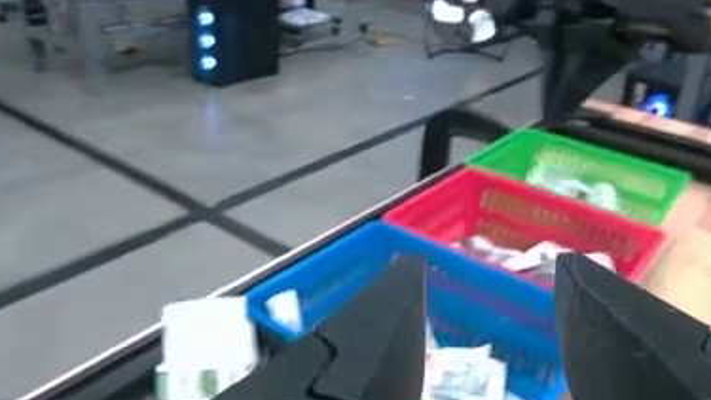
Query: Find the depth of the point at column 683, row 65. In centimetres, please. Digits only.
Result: 224.1
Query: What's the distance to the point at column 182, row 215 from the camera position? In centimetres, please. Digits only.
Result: 225.9
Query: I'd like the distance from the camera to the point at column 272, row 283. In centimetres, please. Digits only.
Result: 32.0
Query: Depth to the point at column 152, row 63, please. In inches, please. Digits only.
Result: 155.2
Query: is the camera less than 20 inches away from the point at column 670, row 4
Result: Yes.
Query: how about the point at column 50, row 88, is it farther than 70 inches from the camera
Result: Yes.
